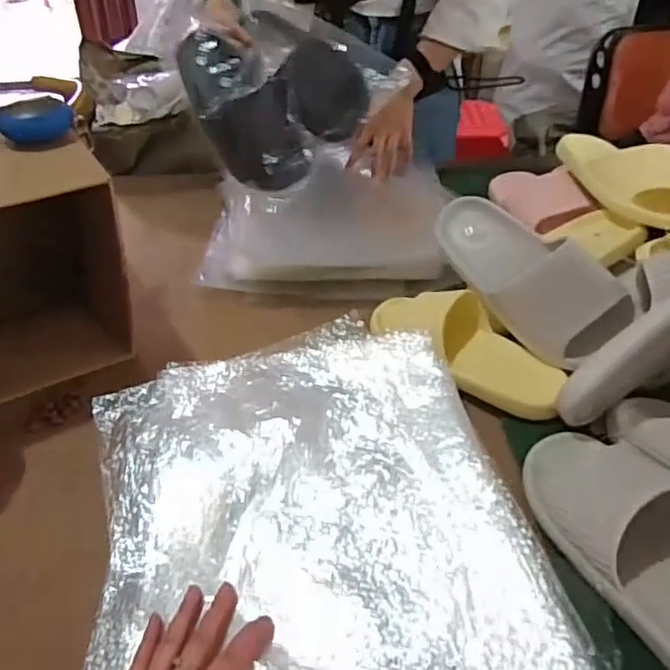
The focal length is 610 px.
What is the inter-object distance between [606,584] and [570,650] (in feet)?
0.273

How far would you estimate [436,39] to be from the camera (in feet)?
3.372

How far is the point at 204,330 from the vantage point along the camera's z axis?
0.824 metres

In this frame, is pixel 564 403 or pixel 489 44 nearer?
pixel 564 403

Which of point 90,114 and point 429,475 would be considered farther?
point 90,114

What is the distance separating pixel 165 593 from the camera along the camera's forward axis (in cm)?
51.2

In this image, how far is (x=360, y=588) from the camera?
1.649 ft

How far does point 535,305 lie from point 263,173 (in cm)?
40.3

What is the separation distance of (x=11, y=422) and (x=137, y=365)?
16.3cm

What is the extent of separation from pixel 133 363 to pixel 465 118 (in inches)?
68.21

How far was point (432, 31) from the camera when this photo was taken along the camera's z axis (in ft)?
3.376

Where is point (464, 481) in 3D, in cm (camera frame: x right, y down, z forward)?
(10.8, 12.5, 56.1)

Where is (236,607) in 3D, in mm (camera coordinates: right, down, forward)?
(-84, 220, 504)

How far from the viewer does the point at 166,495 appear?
22.25 inches

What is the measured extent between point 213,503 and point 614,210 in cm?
63.3

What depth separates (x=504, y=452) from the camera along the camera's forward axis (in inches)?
26.25

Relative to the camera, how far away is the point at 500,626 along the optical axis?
0.476 meters

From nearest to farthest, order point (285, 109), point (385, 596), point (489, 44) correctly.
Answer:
point (385, 596), point (285, 109), point (489, 44)

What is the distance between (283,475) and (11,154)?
46.0cm

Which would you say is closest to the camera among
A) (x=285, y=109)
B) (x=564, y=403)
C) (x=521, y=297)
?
(x=564, y=403)

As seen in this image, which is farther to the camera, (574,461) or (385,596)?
(574,461)

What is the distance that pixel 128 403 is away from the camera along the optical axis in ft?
2.048

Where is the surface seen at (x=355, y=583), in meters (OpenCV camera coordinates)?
(0.011, 0.196, 0.506)
